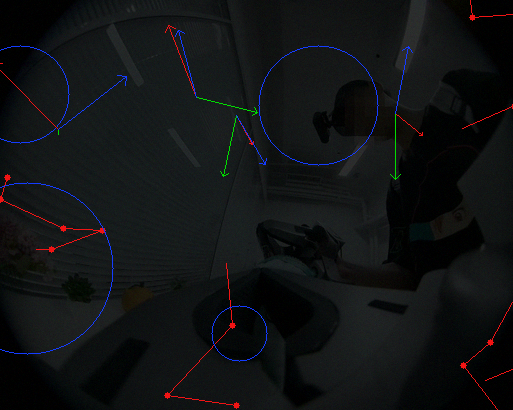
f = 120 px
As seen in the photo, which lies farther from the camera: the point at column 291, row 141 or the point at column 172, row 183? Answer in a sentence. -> It's the point at column 291, row 141.
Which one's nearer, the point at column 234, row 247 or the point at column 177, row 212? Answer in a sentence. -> The point at column 177, row 212 is nearer.
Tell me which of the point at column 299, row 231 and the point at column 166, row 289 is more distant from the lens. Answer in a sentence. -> It's the point at column 166, row 289.
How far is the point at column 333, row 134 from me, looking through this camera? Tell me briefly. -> Roughly 2070 mm.
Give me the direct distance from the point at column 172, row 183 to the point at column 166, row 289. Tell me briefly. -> ~453 mm
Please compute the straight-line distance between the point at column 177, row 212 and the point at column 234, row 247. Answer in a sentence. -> I'd say 839 mm.
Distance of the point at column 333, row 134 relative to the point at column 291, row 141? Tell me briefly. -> Roughly 914 mm.
